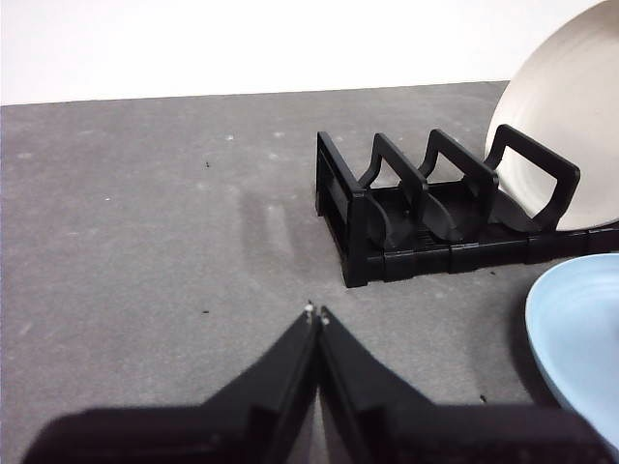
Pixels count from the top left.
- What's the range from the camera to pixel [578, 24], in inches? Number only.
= 15.4
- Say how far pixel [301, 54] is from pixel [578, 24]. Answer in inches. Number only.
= 17.7
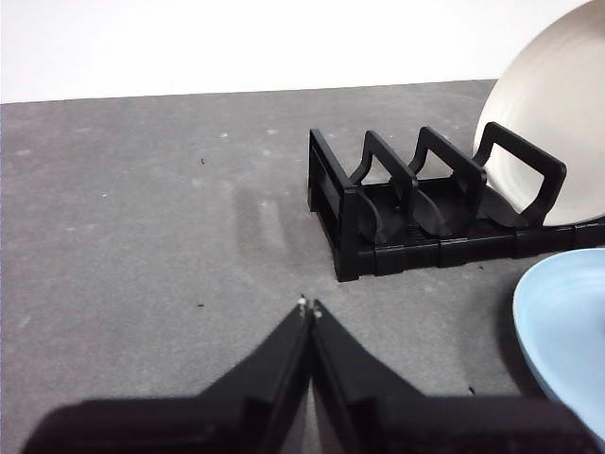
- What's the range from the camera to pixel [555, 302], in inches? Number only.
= 11.8
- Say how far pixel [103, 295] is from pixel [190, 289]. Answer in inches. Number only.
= 2.4
